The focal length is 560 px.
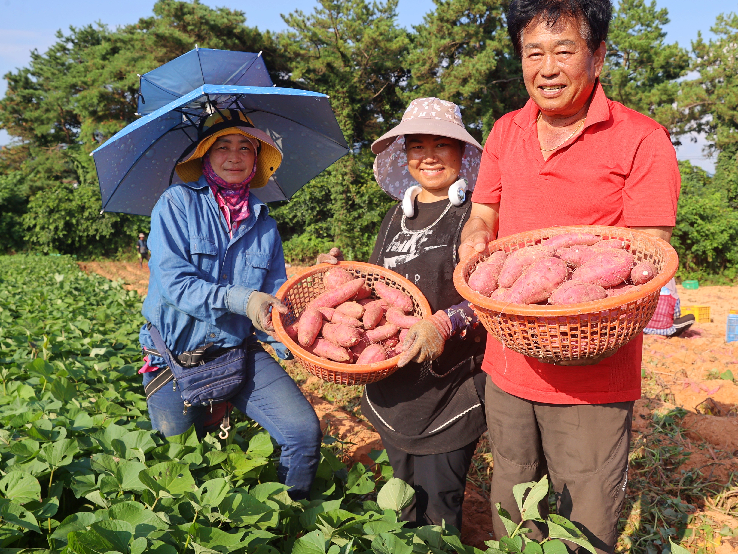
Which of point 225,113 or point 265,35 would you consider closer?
point 225,113

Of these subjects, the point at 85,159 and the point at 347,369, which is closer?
the point at 347,369

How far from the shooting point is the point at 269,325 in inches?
79.7

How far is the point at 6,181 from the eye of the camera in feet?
97.7

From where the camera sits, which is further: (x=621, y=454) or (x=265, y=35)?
(x=265, y=35)

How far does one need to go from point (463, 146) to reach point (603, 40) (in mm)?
784

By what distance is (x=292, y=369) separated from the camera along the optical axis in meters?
5.92

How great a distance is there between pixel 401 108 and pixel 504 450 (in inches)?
799

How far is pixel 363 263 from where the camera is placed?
241 cm

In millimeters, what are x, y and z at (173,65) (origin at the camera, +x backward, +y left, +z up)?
(-2412, 841, 911)

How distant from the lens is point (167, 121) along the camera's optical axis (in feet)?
8.01

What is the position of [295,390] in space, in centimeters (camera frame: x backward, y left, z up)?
(-230, 30, -46)

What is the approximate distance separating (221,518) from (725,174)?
23.7 metres

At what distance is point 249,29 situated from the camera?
19380mm

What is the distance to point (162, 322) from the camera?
2236mm

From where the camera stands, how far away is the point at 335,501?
1589mm

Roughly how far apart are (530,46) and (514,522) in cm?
146

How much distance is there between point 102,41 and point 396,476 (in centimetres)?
3748

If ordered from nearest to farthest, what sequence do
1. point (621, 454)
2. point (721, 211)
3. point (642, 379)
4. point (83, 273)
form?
point (621, 454), point (642, 379), point (83, 273), point (721, 211)

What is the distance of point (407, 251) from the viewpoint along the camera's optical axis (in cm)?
236

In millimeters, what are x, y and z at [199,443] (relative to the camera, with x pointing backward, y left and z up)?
(-1905, 561, -554)

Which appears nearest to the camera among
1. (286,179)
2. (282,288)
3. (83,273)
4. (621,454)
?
(621,454)

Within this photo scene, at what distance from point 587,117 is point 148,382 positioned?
6.35 feet
